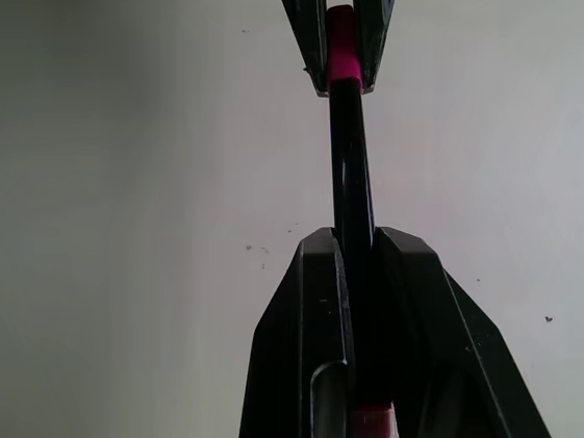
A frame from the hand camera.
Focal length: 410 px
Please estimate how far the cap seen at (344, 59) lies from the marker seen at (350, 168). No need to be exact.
0.03 meters
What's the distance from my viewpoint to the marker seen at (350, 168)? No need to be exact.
0.10 meters
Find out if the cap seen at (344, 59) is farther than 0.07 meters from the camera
Yes
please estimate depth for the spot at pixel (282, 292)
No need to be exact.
0.07 meters
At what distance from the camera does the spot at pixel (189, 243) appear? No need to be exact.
0.17 meters
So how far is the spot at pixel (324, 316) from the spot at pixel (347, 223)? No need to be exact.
0.03 meters
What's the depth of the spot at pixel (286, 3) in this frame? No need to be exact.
0.11 meters
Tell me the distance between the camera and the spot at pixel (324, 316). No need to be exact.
0.06 meters
